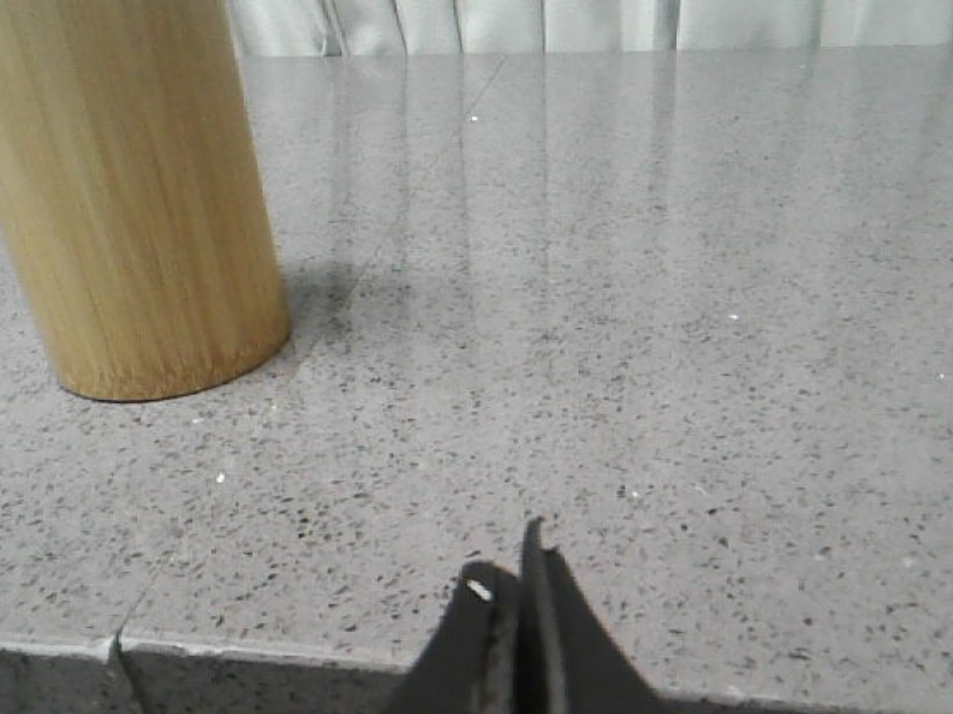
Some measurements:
Seen from the wrist camera, the bamboo cylinder sits off the gripper axis vertically, at 0.04 meters up.
In the gripper's forward direction, the gap from the tips to the bamboo cylinder measures 0.15 meters.
Relative to the end effector, the bamboo cylinder falls on the left.
